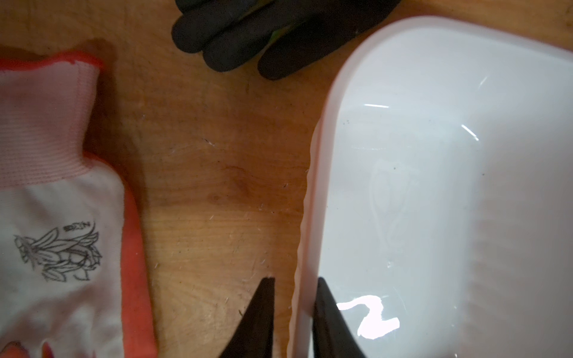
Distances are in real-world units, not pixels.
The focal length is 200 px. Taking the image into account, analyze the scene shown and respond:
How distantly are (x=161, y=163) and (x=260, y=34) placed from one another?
0.095 m

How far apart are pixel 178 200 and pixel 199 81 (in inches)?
2.88

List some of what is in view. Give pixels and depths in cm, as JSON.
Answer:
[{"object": "black glove", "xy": [248, 37], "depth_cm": 11.3}, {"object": "orange-and-white glove", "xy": [55, 217], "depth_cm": 10.7}]

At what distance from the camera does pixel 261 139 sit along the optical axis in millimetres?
136

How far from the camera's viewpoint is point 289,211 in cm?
14.1

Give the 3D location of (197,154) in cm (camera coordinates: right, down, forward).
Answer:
(-6.0, -1.2, 13.1)

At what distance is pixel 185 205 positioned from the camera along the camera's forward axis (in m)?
0.131

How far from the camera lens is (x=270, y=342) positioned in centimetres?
7.6

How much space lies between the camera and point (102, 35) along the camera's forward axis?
121 millimetres

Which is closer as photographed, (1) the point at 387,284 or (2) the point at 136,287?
(2) the point at 136,287

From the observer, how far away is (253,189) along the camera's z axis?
13.7cm

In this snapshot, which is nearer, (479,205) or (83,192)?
(83,192)

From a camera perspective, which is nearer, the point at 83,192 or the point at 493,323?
the point at 83,192

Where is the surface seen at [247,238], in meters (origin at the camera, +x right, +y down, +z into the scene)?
(-0.029, 0.042, 0.138)

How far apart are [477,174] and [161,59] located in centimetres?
23.9

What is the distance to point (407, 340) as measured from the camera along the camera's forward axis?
6.19 inches

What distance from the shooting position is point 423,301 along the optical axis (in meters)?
0.158
